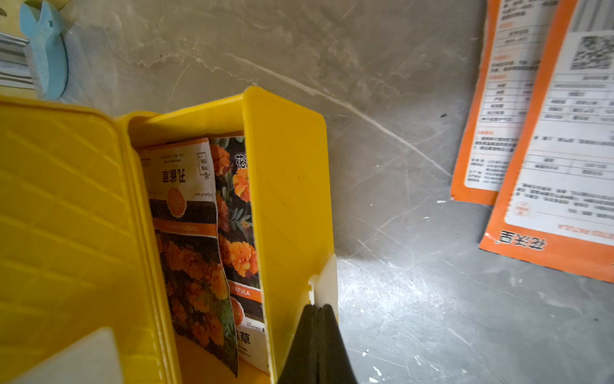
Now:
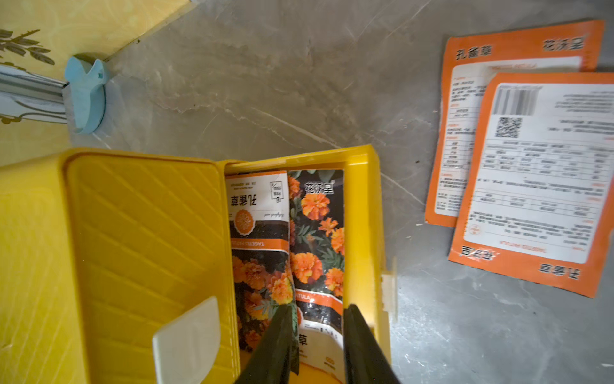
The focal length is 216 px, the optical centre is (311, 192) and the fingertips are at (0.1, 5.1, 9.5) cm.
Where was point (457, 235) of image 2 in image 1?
[496, 215]
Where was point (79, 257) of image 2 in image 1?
out of view
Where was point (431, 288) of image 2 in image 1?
[453, 282]
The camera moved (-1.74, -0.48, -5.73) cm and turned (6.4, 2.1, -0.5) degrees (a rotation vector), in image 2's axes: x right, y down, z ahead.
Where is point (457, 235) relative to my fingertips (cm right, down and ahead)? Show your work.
Match in image 1: (496, 215)
Lens distortion: small
Corrected for the turn = (496, 215) rotated by (-6.4, -2.1, 0.5) degrees = (486, 240)
Disparity in x = 486 - 457 = 29 px
Pixels from centre = 486 - 311 = 175 px
Depth = (focal length · move right - pixels from centre · move ahead) / disparity = (216 · (-1.74) - 175 · (-5.73)) / 29 = (-375.84 - (-1002.75)) / 29 = 626.91 / 29 = 21.6 cm
Right of the camera ≈ 14.6 cm
Down from the camera ≈ 3.9 cm
From the fingertips = (right, down, depth) - fingertips = (14.6, 3.9, 21.6) - (0.1, 5.1, 9.5) = (14.5, -1.2, 12.1) cm
Would closing now pinch that exact spot? no
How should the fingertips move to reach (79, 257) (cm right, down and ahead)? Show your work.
Match in image 1: out of view, so can't triangulate
Estimated depth ≈ 8.2 cm
Right of the camera ≈ -8.9 cm
Down from the camera ≈ 2.3 cm
From the fingertips = (right, down, depth) - fingertips = (-8.9, 2.3, 8.2) - (0.1, 5.1, 9.5) = (-9.0, -2.8, -1.3) cm
Would closing now pinch that exact spot? no
